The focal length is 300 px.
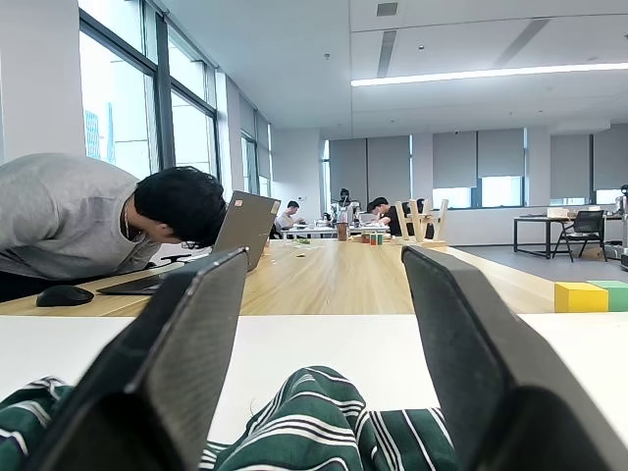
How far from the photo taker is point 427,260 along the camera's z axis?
0.083m

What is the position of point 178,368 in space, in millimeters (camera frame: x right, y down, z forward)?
(-29, 25, 62)

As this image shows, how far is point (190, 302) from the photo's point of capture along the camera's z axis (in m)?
0.065

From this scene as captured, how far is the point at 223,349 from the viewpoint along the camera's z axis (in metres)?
0.082

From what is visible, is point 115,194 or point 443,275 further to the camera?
point 115,194

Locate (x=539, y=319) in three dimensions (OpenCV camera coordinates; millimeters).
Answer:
(279, 88, 375)

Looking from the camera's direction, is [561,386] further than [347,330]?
No

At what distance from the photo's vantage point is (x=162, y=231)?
77.7 centimetres

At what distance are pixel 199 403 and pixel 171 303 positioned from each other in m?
0.026

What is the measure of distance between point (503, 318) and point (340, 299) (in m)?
0.641

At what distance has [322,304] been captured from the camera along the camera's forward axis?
0.656m

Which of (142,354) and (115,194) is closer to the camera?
(142,354)

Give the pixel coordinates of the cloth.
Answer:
[314,421]

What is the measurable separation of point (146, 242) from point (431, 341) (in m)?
0.943

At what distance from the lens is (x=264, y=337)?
1.177ft

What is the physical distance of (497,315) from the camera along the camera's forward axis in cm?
6.3

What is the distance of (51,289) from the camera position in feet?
1.912

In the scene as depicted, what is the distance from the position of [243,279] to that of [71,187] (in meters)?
0.894
